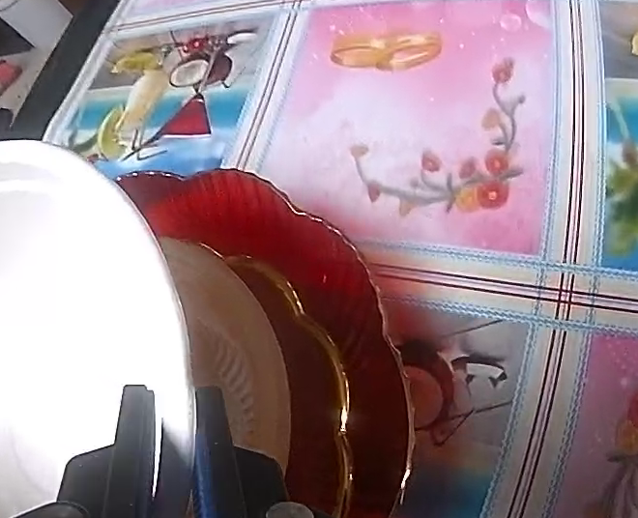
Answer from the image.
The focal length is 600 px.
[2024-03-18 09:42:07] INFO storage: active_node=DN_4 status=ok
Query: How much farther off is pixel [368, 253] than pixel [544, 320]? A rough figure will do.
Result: 3cm
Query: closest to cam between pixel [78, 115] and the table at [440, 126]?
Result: The table at [440, 126]
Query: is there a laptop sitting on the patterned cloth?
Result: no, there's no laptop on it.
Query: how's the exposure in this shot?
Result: it's uneven, with the white dish on the left blown out by bright light.
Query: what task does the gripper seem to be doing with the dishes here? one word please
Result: stacking
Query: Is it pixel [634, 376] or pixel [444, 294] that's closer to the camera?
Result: Pixel [634, 376]
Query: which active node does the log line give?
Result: DN_4
